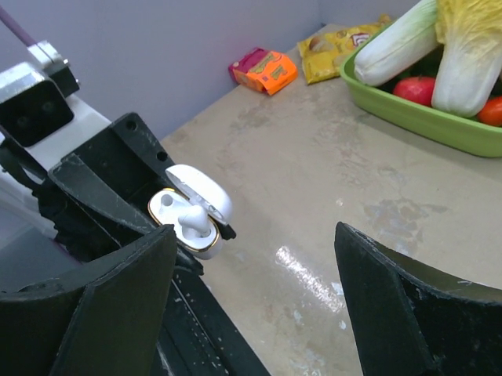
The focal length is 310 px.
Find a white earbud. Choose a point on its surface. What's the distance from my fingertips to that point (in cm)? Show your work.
Where the fingertips would meet: at (254, 229), depth ~ 14.9 cm
White earbud: at (194, 218), depth ~ 17.7 cm
Ahead = object depth - fingertip depth = 17.7 - 14.9 = 2.8 cm
Right of the fingertips ~ -3.5 cm
Down from the fingertips ~ -0.3 cm
Straight-line distance = sqrt(ahead**2 + right**2 + down**2) = sqrt(2.8**2 + (-3.5)**2 + (-0.3)**2) = 4.5 cm
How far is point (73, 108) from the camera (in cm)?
22.8
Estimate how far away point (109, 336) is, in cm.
8.2
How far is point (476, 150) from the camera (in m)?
0.472
